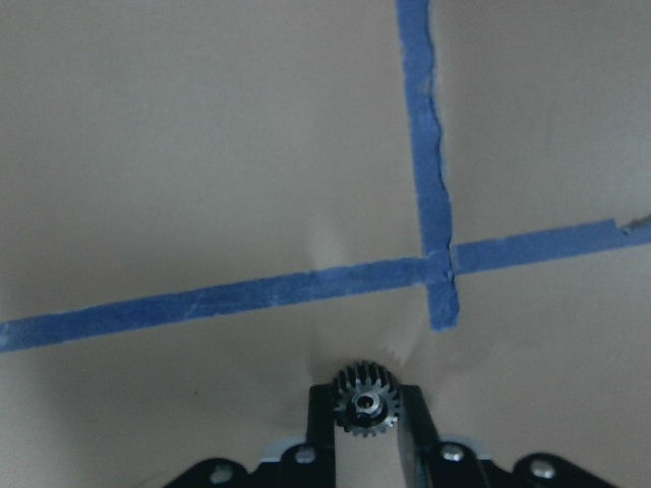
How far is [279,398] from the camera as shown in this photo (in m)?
0.16

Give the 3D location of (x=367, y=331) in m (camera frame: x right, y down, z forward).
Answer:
(0.013, 0.028, 0.152)

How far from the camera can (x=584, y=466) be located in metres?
0.17

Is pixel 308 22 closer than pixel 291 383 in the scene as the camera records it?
Yes

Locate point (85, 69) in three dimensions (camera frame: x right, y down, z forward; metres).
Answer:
(-0.066, -0.048, 0.128)

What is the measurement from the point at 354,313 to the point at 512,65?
0.281 ft

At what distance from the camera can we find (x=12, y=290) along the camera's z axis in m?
0.14

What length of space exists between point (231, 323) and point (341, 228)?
0.152 ft

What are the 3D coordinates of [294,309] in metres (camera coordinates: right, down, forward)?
(-0.011, 0.020, 0.149)

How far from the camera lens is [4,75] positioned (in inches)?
5.03

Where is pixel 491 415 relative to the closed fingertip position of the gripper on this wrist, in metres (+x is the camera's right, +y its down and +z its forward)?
(0.044, 0.001, 0.001)

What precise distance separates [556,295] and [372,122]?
0.264ft

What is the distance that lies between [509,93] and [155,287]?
0.391 ft

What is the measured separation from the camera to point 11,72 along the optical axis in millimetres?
128

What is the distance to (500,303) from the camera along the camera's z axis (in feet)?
0.49

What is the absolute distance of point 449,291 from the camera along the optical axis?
149 mm

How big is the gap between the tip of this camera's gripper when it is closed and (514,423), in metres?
0.05

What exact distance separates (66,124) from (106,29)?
2.8 cm

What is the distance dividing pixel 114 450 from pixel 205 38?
137 millimetres

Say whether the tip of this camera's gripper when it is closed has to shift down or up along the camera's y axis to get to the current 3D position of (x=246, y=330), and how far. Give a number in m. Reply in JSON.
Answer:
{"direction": "up", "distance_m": 0.030}

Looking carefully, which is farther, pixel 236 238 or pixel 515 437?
pixel 515 437

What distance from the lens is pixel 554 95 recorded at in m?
0.13

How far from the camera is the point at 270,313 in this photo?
0.15 m

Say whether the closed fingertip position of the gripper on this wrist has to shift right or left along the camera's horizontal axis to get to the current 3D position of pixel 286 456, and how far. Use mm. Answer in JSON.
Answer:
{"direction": "left", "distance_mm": 22}
